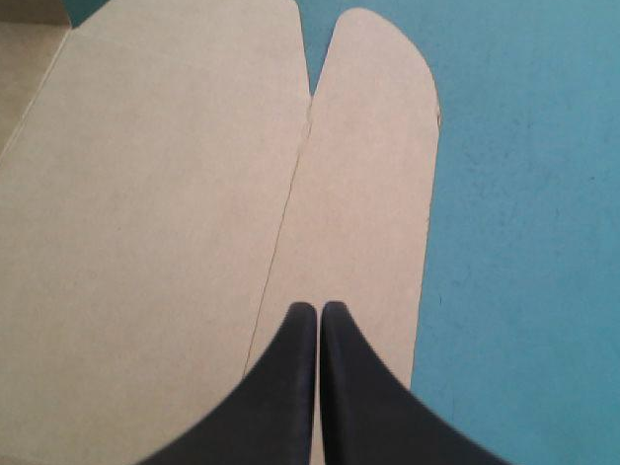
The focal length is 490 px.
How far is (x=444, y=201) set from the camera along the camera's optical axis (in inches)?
13.68

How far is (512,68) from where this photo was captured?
396 mm

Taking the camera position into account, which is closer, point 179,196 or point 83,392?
point 83,392

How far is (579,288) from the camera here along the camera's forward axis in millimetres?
332

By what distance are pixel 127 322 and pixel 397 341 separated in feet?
0.542

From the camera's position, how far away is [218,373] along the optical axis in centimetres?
29.2

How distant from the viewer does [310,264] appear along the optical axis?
1.059ft

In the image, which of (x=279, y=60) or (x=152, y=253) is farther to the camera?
(x=279, y=60)

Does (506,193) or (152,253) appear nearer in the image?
(152,253)

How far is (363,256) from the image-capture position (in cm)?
32.8

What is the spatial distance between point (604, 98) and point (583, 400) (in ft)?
0.785

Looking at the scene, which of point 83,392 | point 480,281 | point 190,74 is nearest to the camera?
point 83,392

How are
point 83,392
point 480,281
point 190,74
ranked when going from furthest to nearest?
1. point 190,74
2. point 480,281
3. point 83,392

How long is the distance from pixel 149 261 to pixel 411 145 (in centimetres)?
20.2

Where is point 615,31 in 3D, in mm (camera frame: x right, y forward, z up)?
(267, 421, 176)

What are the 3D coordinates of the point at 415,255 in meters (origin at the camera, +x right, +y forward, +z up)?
(0.071, 0.331, -0.015)

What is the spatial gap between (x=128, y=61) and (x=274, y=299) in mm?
214

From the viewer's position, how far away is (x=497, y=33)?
0.409m

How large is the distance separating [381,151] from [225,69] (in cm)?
13.6

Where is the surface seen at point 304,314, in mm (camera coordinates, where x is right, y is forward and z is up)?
(-1, 110, -18)

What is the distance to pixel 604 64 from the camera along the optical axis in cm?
40.6

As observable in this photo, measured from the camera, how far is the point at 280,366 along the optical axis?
0.089m

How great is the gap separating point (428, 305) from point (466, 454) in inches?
10.37
